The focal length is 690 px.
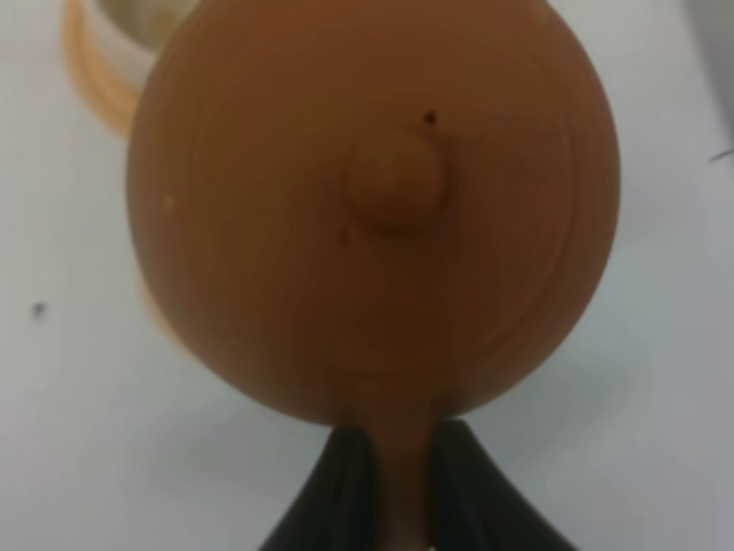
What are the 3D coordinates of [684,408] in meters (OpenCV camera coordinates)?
(0.131, 0.052, 0.286)

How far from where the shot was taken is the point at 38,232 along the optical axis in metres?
0.211

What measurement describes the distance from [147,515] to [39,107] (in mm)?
131

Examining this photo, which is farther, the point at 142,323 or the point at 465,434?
the point at 142,323

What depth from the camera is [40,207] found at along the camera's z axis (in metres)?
0.212

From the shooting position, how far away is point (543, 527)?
8.4 cm

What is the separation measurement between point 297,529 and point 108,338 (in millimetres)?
152

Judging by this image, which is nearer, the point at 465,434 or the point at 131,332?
the point at 465,434

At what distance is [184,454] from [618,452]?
0.169m

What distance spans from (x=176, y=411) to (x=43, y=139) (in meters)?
0.094

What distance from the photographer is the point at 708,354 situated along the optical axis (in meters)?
0.288

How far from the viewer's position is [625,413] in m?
0.278

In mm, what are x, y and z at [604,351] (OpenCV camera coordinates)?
(94, 28, 272)

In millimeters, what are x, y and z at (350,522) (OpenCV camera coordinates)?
(-2, 30, 85)

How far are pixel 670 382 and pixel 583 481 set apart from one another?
0.054 meters

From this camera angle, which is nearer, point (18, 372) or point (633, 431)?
point (18, 372)

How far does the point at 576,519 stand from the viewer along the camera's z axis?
0.272 meters

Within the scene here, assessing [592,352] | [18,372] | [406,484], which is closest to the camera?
[406,484]

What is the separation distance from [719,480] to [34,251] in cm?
27.8

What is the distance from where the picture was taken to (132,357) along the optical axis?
0.220m

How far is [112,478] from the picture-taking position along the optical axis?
21.8cm

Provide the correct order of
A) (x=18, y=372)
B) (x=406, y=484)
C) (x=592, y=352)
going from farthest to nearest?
1. (x=592, y=352)
2. (x=18, y=372)
3. (x=406, y=484)

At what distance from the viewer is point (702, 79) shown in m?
0.285
